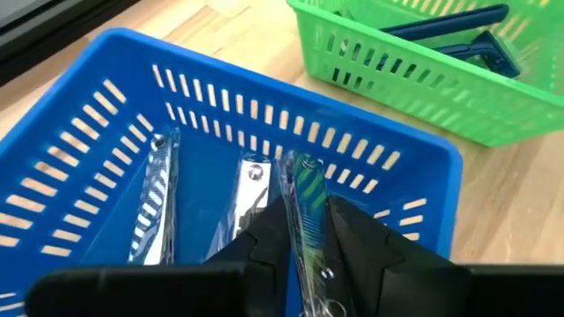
Question: Of the spot at (x=133, y=178) and the blue bin @ (x=79, y=132), which is a longer way from the camera?
Answer: The spot at (x=133, y=178)

Question: What's the distance between the blue bin @ (x=79, y=132) and the spot at (x=133, y=178)? Roughly is fine.
Answer: Approximately 4 cm

Question: Length of the straight line joining the spot at (x=514, y=18) and the spot at (x=40, y=81)? Roughly is fine.
Answer: Approximately 30 cm

Question: What's the depth of the spot at (x=138, y=177) in this frame? Roughly is fine.
Answer: Approximately 15 cm

Question: is the spot at (x=514, y=18) nearer to camera compared to the spot at (x=172, y=63)
Answer: No

Question: Tell me the distance from the camera to the spot at (x=475, y=20). Roughly is fine.
Answer: Approximately 18 cm

Question: Which of these is closer to the viewer: the spot at (x=40, y=81) or the spot at (x=292, y=116)?
Answer: The spot at (x=292, y=116)

Question: How far from the spot at (x=475, y=20) is the spot at (x=172, y=63)? Roughly is fine.
Answer: Approximately 19 cm

